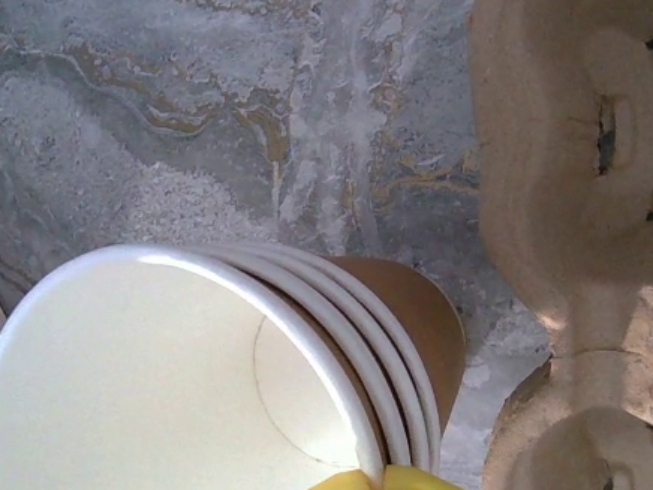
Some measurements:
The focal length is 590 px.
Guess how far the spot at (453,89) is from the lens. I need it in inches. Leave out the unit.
8.0
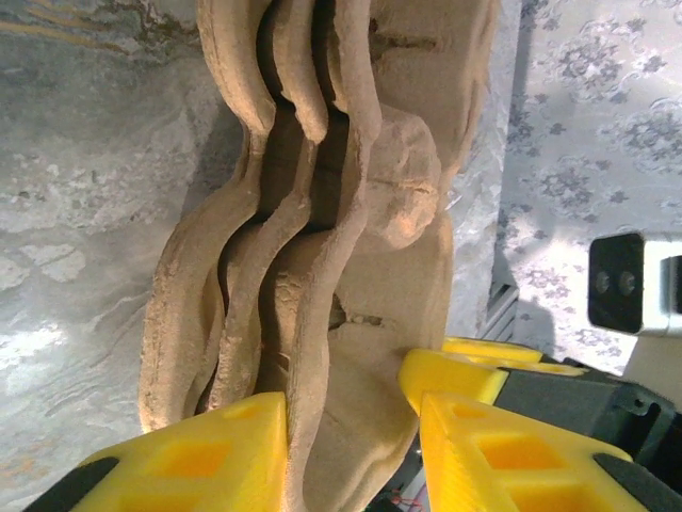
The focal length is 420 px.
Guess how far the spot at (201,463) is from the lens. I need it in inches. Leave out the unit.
2.8
